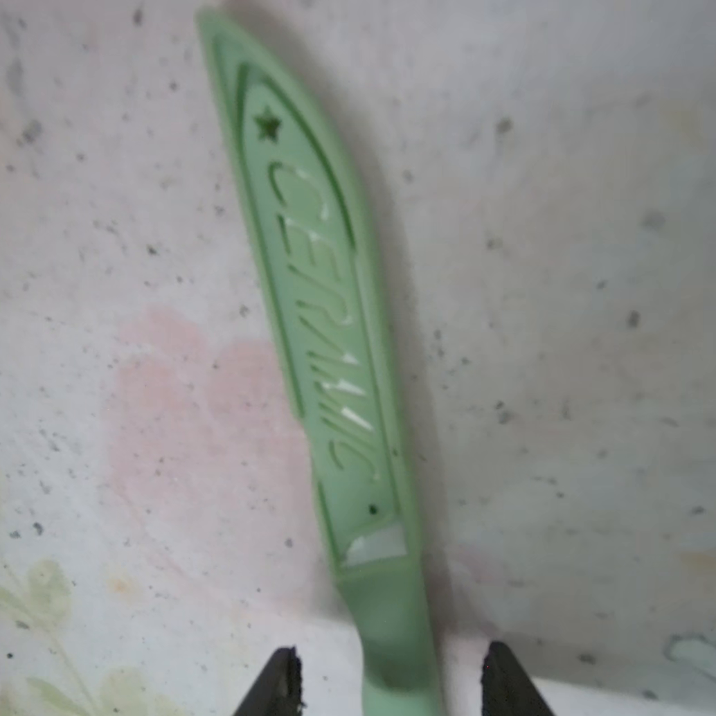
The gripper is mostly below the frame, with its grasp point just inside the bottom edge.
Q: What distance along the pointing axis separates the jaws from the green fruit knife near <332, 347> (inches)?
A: 0.3
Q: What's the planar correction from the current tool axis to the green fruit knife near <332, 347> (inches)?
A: 0.4 left, 2.5 up
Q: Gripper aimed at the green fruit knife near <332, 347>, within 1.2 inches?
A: No
